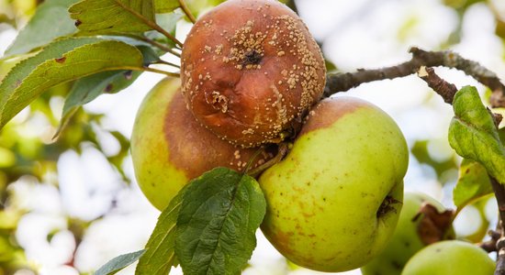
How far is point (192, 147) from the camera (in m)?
0.876
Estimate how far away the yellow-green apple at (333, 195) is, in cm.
84.8
